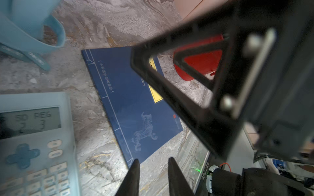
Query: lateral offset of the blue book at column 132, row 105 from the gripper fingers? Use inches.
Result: left 1.4 in
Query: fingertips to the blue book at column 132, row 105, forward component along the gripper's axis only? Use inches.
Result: 4.1 in
